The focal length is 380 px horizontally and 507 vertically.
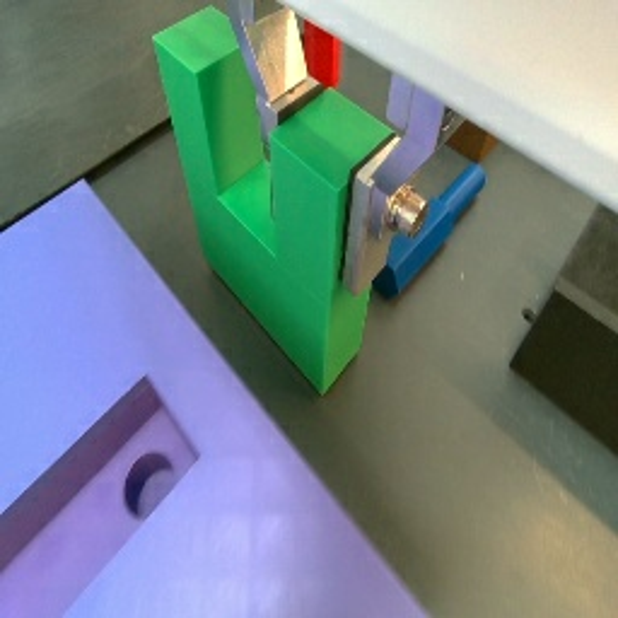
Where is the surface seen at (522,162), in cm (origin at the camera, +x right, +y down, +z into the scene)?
(16.4, -8.3, 27.9)

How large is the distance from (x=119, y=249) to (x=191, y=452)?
7.6 centimetres

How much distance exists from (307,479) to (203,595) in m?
0.038

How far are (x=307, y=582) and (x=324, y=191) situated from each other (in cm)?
8.6

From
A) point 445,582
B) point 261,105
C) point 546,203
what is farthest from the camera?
point 546,203

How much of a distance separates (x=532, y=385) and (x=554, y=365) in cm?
1.7

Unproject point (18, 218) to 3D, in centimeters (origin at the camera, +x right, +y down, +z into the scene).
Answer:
(-19.0, -4.7, 25.1)

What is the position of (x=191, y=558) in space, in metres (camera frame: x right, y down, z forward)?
(-0.032, 0.054, 0.110)

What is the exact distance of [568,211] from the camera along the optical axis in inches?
10.01

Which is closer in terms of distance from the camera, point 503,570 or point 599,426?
point 503,570

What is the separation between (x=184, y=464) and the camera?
0.144m

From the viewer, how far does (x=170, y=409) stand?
132mm

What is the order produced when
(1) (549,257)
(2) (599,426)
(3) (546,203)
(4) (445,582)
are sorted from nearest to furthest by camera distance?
(4) (445,582)
(2) (599,426)
(1) (549,257)
(3) (546,203)

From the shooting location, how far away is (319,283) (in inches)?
5.79

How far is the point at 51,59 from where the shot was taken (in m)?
0.255

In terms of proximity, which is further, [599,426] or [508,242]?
[508,242]

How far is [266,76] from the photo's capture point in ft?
0.409

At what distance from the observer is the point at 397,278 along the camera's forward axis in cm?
20.8

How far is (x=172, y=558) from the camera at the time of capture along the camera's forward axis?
0.110 m

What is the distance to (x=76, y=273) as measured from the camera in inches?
6.36

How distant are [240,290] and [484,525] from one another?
147mm

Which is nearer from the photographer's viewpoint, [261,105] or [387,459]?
[261,105]

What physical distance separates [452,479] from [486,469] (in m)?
0.017
